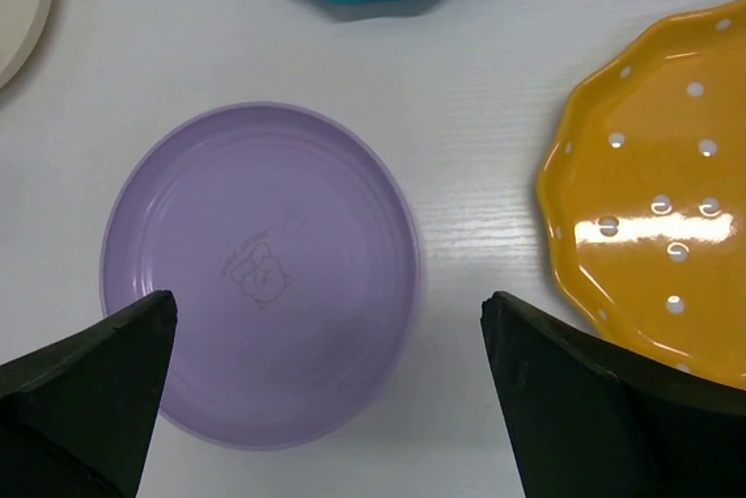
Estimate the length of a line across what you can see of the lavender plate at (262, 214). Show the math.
Actual span ≈ 19.8 cm
Edges: (182, 125), (348, 420)
Span in pixels = √((348 − 182)² + (420 − 125)²) = 338 px
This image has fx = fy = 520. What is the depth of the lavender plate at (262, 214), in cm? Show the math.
Distance = focal length × actual span ÷ span in pixels = 520 × 19.8 ÷ 338 = 30.5 cm
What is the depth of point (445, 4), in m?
0.30
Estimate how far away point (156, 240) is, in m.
0.33
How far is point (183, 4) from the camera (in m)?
0.35
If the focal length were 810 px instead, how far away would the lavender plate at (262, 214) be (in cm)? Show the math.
Distance = focal length × actual span ÷ span in pixels = 810 × 19.8 ÷ 338 = 47.4 cm
